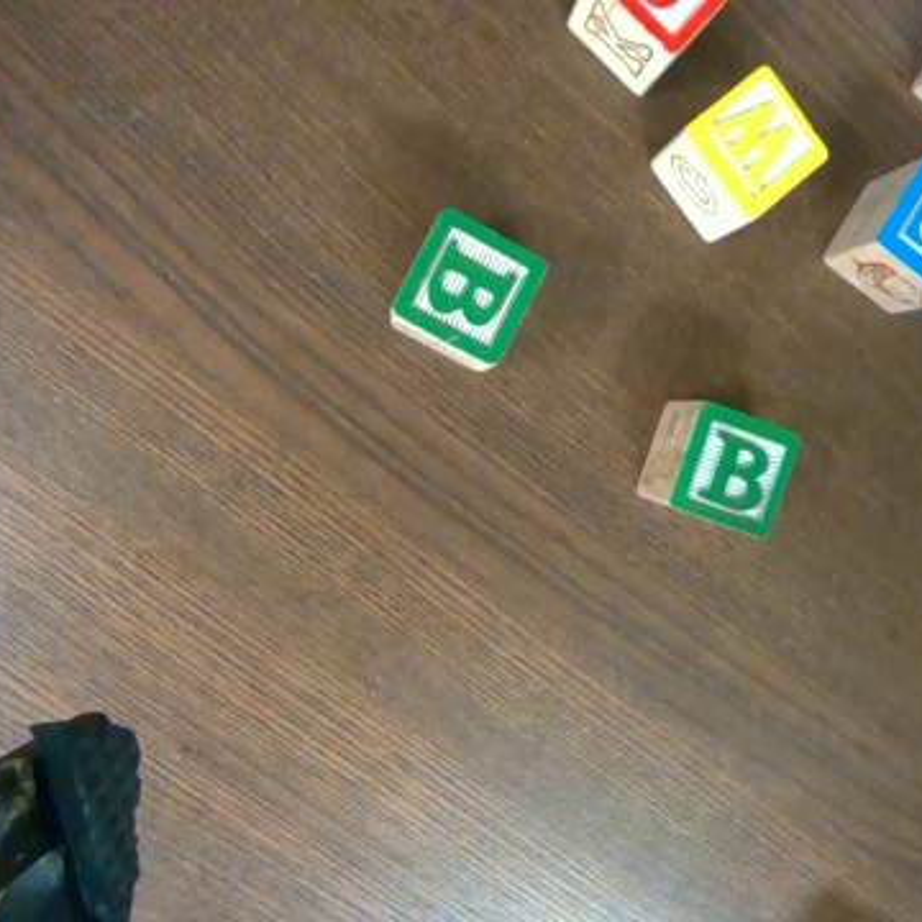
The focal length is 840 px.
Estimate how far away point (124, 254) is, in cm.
21.9
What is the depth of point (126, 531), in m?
0.223
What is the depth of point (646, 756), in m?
0.253
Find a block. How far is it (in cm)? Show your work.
Pixel: (746, 152)
Edge pixels: (680, 204), (799, 111)
Size in pixels = √((799 − 680)² + (204 − 111)²) = 151 px
True size ≈ 3.9 cm
Distance from the camera = focal length × true size / size in pixels = 840 × 3.9 / 151 = 21.7 cm
